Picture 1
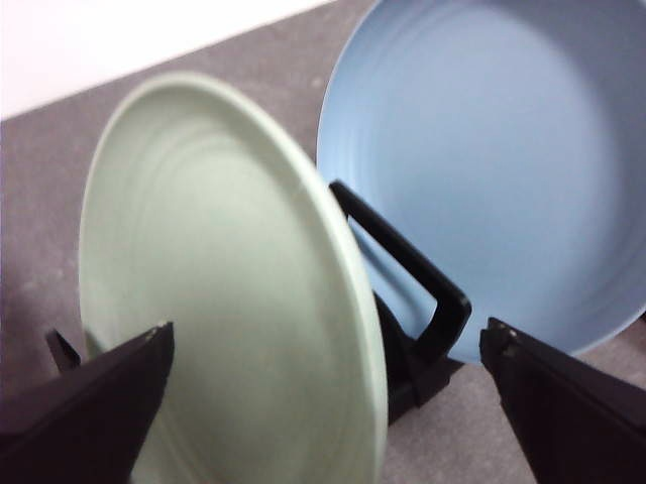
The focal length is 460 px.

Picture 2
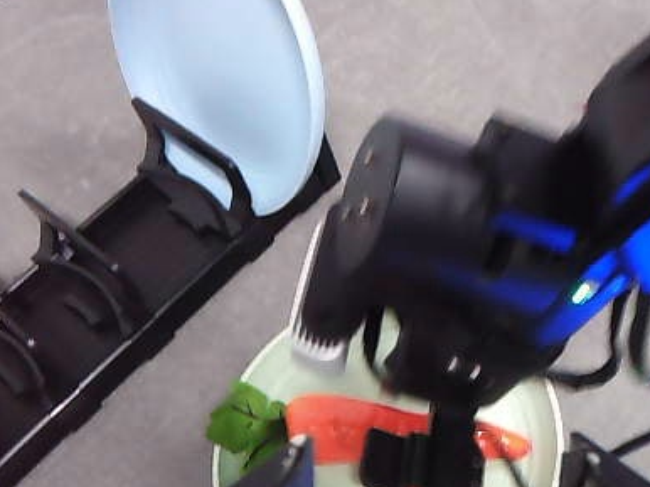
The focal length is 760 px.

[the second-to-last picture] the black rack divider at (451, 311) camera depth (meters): 0.222
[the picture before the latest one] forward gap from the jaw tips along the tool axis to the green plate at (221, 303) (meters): 0.058
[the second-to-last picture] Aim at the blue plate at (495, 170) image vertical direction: up
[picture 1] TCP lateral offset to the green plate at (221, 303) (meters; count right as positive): -0.046
